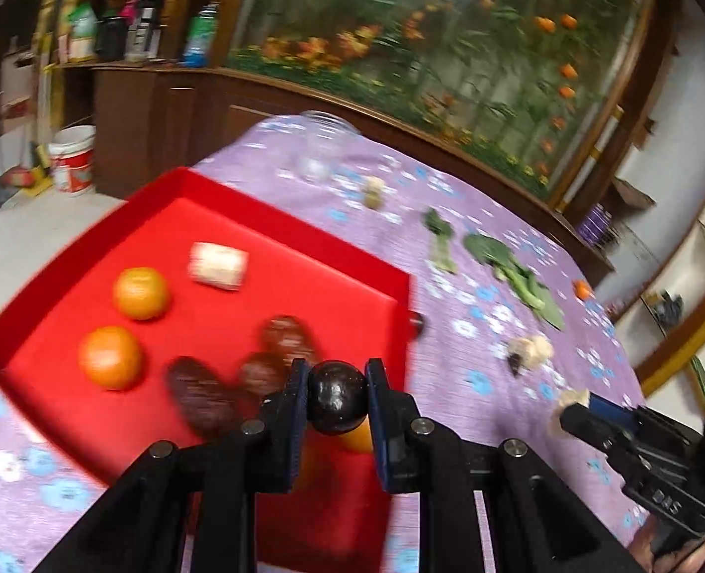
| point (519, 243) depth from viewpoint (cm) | 59 |
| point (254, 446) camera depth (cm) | 7 |
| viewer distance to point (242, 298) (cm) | 21 |
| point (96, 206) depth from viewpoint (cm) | 113 |
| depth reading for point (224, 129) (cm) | 118 |
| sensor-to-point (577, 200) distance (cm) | 137 |
